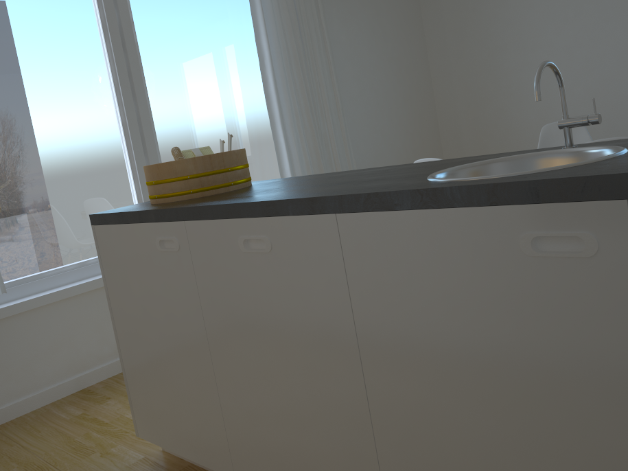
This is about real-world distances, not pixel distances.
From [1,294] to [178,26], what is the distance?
1927 mm

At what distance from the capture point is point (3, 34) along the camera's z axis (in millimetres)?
3014

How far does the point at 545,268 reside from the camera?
1.04 m

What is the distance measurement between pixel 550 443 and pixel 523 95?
14.5 ft

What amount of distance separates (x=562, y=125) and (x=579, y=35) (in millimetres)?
3688

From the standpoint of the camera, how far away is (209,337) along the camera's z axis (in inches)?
71.4

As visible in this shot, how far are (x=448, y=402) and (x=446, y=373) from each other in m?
0.06

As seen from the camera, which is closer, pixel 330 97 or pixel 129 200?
pixel 129 200

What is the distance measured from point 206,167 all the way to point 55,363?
1.68 metres

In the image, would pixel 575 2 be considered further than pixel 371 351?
Yes

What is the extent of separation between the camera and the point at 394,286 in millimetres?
1279

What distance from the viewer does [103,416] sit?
282cm

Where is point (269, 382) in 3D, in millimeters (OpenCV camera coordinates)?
(-120, 393, 1660)

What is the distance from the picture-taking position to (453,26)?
5316 millimetres

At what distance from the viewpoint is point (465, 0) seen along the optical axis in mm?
5178

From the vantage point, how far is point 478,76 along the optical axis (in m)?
5.27

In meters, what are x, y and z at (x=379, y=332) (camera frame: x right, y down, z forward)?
(0.14, 0.21, 1.34)

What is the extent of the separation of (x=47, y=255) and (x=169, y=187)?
1.47m

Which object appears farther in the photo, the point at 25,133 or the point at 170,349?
the point at 25,133

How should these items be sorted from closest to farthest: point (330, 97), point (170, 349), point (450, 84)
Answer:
point (170, 349)
point (330, 97)
point (450, 84)

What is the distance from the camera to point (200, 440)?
1.99m

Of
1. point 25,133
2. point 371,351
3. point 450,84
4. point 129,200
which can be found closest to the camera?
point 371,351

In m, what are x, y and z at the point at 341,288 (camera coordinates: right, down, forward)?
(0.06, 0.12, 1.39)
